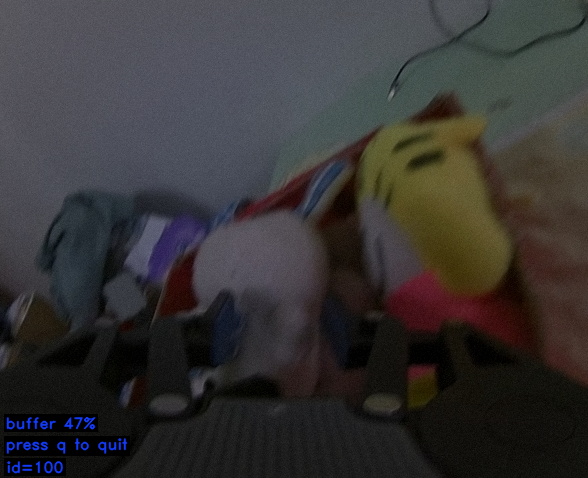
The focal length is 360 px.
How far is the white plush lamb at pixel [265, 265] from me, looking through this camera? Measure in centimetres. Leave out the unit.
15.1
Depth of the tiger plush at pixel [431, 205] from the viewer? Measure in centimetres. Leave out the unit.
12.9
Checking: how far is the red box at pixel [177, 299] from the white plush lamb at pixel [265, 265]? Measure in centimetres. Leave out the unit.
21.8
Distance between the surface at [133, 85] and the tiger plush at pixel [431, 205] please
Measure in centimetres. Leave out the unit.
69.8
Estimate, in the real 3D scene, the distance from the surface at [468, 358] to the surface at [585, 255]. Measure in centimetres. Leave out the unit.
21.3
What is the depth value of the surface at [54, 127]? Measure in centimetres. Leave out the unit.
73.6
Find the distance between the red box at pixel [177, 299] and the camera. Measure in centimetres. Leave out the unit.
33.9
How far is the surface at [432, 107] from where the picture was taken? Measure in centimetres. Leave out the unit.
20.7
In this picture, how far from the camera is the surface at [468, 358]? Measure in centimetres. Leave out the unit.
7.1
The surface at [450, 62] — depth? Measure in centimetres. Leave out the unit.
45.0
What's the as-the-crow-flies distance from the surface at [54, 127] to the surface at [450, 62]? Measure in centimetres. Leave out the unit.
88.2
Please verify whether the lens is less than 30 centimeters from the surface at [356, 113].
No.
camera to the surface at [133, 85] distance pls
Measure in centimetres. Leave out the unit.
63.7
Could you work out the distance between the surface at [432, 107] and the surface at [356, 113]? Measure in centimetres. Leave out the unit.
37.9
